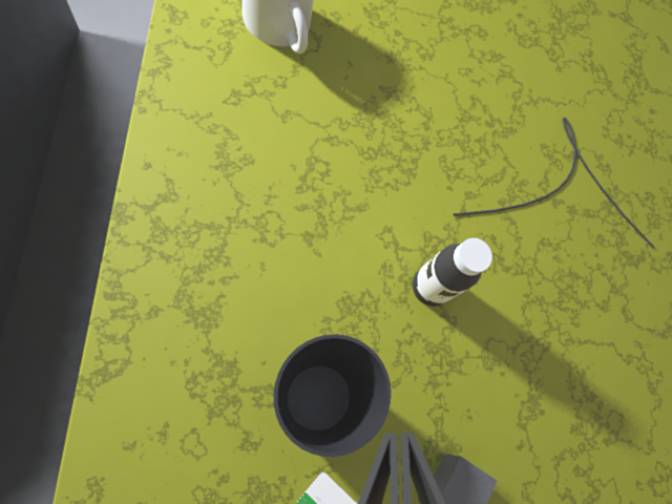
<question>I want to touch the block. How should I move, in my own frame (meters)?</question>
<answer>Right: 0.060 m; down: 0.276 m; forward: 0.203 m.</answer>
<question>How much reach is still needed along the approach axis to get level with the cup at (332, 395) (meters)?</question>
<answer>~0.261 m.</answer>
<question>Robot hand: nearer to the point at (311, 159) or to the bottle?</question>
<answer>The bottle.</answer>
